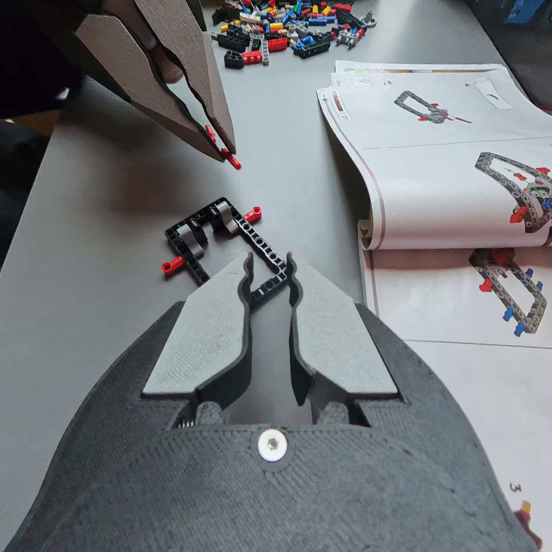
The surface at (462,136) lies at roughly 20 cm from the camera.
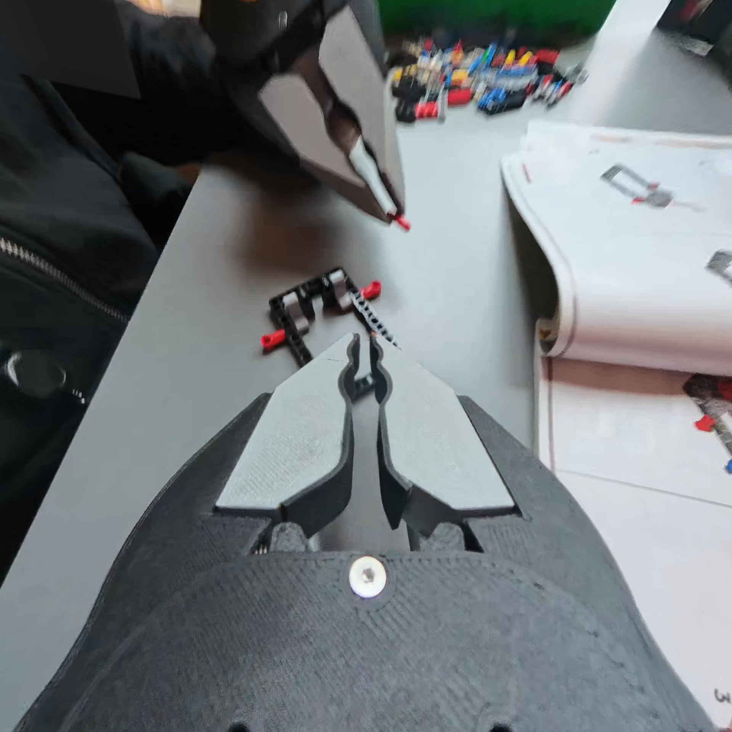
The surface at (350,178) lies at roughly 18 cm from the camera.
